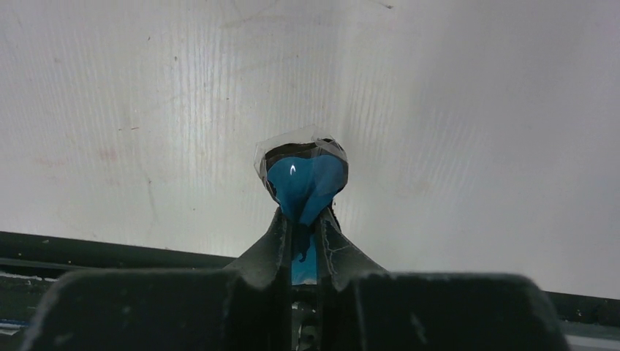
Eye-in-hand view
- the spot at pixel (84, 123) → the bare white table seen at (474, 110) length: 0.287 meters.
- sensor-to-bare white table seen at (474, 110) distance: 0.222 meters.
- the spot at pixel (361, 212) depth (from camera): 0.257 meters.
